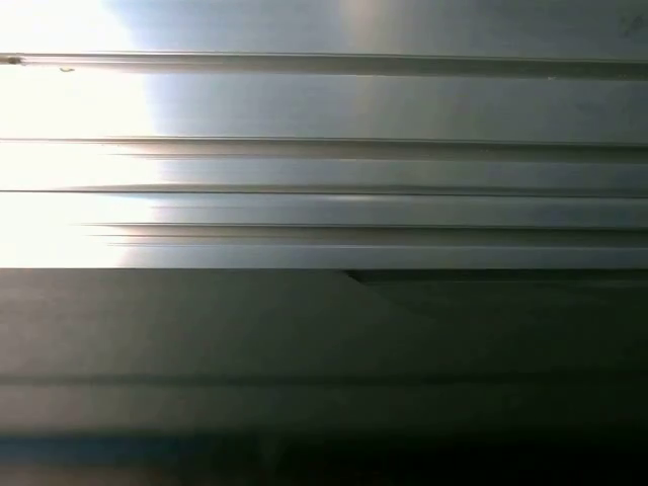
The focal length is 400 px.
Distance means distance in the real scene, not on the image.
Give me the direct distance from point (197, 111) to point (172, 18).

4.1 cm

I'd like the distance from the camera to point (88, 102).

19.3 cm

I need the actual distance from point (88, 102) to point (93, 97), not the on-screen one.

0.4 cm

How far from the camera would you say point (353, 92) is?

19.5 cm

how far away is point (362, 115) from the camera in this shot

19.8 cm

Depth reading at point (172, 18)?

17.9 cm

